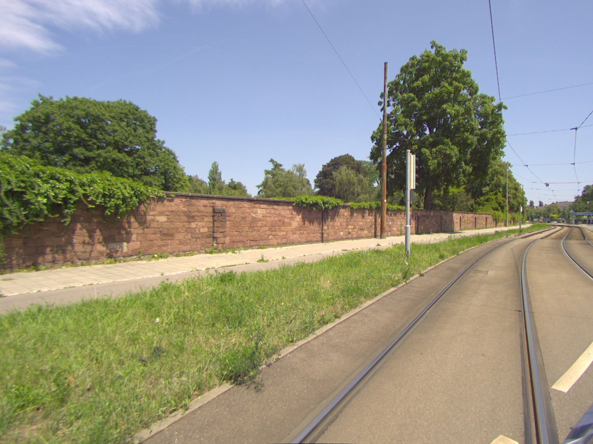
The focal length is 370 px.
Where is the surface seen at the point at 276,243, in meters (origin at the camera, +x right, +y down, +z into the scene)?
(-0.85, 0.88, 15.84)

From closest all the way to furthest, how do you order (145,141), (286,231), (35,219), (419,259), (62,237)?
1. (35,219)
2. (62,237)
3. (419,259)
4. (286,231)
5. (145,141)

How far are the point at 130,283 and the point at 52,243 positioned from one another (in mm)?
3035

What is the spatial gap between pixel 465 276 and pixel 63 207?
1017 centimetres

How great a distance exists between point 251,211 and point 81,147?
140ft

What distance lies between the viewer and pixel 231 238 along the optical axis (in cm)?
1401

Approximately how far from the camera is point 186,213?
40.8 feet

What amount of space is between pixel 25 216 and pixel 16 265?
1.11 metres

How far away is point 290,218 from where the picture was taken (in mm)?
16717

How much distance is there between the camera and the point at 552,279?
8.64 m

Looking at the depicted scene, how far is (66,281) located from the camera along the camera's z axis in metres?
7.94

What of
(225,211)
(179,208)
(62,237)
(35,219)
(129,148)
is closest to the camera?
(35,219)

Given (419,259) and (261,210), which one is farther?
(261,210)

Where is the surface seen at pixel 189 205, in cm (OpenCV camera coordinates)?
(-357, -52, 1249)

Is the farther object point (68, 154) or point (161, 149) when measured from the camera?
point (161, 149)

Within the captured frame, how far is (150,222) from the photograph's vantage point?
1143 cm

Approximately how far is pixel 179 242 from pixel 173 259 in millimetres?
806

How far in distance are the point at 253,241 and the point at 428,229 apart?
68.8ft

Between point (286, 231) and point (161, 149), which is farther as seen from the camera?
point (161, 149)

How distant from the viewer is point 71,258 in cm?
976

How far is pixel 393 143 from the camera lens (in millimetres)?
32752

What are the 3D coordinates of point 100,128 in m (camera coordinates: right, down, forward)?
(-24.10, -11.11, 46.46)

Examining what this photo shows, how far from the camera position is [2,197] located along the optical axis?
8.15 m
